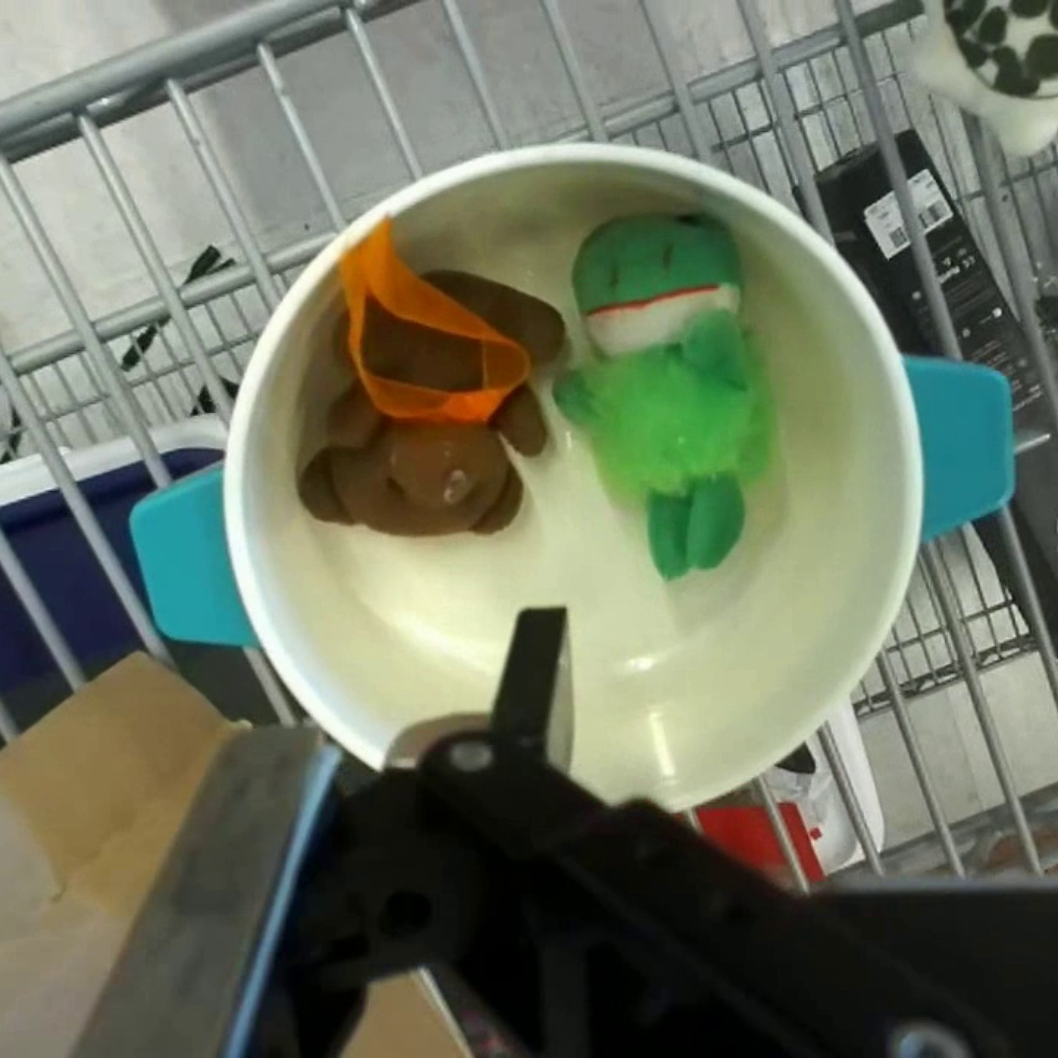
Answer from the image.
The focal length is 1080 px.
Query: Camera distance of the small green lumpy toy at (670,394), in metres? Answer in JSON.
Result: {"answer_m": 0.210}
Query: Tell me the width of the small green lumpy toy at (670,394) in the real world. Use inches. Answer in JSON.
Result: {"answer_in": 1.6}
